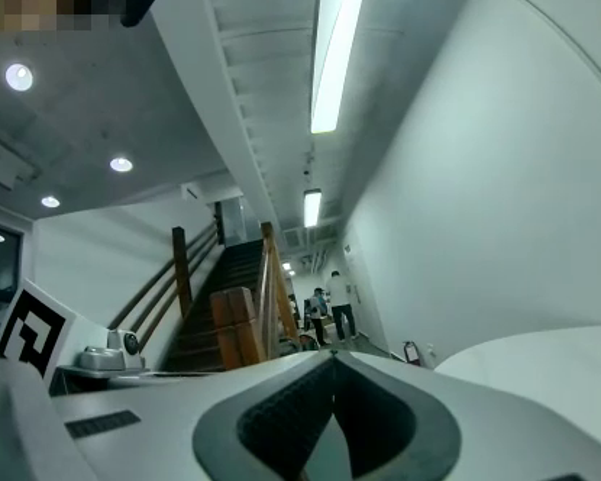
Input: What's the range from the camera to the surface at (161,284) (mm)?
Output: 2684 mm
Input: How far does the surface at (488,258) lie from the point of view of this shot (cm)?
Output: 86.1 cm
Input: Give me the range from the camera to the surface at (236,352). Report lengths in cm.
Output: 92.2 cm
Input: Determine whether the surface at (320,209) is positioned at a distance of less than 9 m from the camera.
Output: Yes
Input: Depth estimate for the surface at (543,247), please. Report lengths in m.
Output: 0.539 m
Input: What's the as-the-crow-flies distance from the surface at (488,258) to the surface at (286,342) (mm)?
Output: 2277 mm
